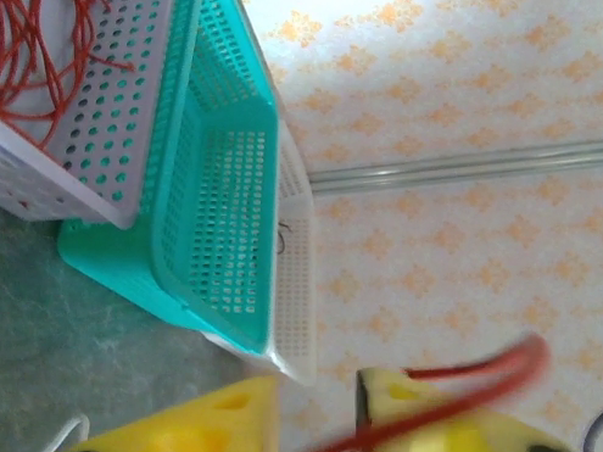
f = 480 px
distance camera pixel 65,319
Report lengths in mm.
373 mm
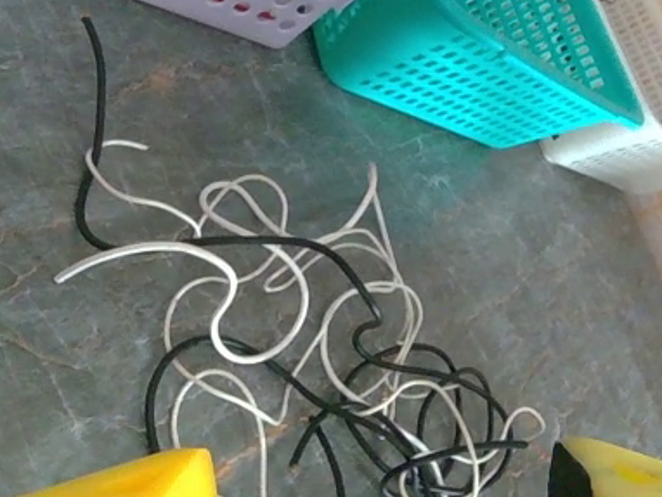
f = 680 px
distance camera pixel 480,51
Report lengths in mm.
361 mm
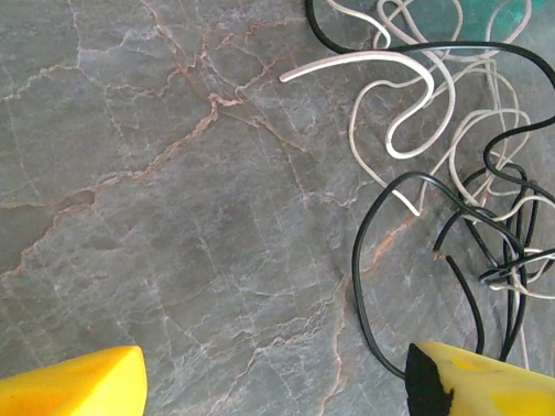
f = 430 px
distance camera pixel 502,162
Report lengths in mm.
299 mm
